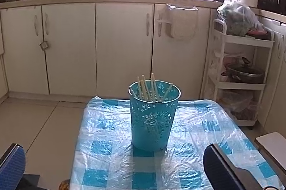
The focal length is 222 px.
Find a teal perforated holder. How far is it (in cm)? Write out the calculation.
Position in the image: (153, 118)
Edges: (130, 117), (174, 114)
Size in pixels = √((174 - 130)² + (117 - 114)²) = 44 px
Actual size ≈ 10.6 cm
Depth = focal length × actual size / size in pixels = 222 × 10.6 / 44 = 53.5 cm
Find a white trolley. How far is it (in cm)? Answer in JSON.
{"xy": [240, 86], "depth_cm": 116.0}
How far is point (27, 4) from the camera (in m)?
1.36
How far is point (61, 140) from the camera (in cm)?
125.6
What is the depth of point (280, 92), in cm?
100.2
